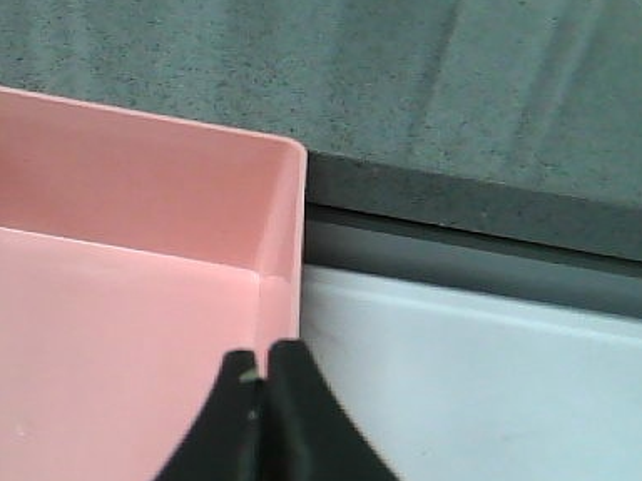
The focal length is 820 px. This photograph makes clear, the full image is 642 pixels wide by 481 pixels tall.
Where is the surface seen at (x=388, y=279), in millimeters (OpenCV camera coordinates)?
(46, 26, 568)

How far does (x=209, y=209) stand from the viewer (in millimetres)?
506

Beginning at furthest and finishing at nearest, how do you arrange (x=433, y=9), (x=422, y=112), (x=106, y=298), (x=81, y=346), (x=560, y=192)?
1. (x=433, y=9)
2. (x=422, y=112)
3. (x=560, y=192)
4. (x=106, y=298)
5. (x=81, y=346)

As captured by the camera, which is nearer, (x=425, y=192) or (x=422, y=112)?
(x=425, y=192)

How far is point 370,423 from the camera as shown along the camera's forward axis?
1.528 feet

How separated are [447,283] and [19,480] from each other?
0.31 metres

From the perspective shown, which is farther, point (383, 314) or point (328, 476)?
point (383, 314)

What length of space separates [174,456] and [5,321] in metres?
0.40

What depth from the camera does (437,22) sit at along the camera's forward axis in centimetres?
70.3

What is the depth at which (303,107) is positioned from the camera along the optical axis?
53.6 centimetres

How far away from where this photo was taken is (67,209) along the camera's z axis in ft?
1.66

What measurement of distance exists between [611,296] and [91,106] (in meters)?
0.37

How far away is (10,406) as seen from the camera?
1.352 feet

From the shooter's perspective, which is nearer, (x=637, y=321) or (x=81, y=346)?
(x=81, y=346)

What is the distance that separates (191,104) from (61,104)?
0.08 meters

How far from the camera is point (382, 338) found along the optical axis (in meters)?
0.52

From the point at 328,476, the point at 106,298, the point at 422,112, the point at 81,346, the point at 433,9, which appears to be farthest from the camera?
the point at 433,9

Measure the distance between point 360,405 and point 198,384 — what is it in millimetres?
92

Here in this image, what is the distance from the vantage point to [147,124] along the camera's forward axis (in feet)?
1.54

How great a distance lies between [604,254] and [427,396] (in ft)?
0.51

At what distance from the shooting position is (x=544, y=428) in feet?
1.62

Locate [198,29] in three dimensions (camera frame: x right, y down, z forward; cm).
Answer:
(-9.1, -15.7, 59.7)

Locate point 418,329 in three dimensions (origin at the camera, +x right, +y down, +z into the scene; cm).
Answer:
(6.1, 5.6, 53.4)
